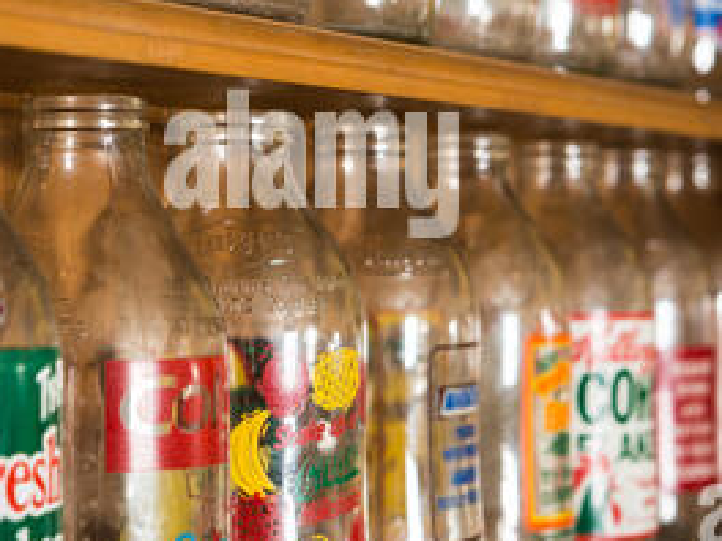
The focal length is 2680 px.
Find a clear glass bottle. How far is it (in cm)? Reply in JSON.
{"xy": [135, 446], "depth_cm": 84.3}
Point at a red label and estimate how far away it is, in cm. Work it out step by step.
Pixel: (165, 413)
Edges: (105, 427), (228, 403)
Size in pixels = √((228 - 105)² + (427 - 403)²) = 125 px
Physical size ≈ 4.0 cm
Distance = focal length · physical size / size in pixels = 2680 · 4.0 / 125 = 85.8 cm
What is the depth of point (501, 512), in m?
1.086
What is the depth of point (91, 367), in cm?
85.3
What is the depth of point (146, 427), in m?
0.844
